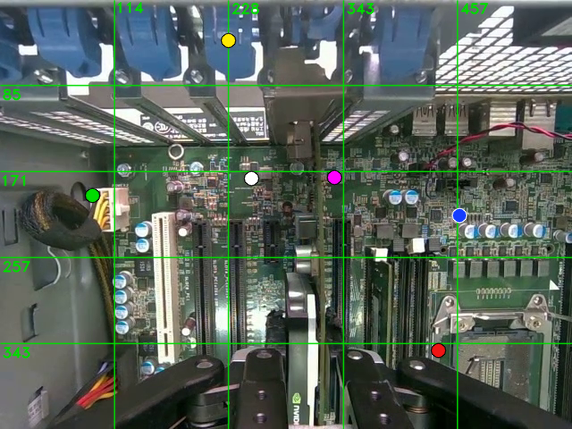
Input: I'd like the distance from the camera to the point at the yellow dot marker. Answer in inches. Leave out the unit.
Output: 3.2
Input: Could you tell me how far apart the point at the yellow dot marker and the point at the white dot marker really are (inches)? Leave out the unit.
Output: 4.9
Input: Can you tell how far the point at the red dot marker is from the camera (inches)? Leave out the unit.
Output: 8.5
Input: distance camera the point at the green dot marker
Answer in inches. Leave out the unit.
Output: 7.1
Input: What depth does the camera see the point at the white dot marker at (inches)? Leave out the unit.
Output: 8.1
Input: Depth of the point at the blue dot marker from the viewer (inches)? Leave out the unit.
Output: 8.3
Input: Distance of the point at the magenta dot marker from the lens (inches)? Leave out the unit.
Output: 8.1
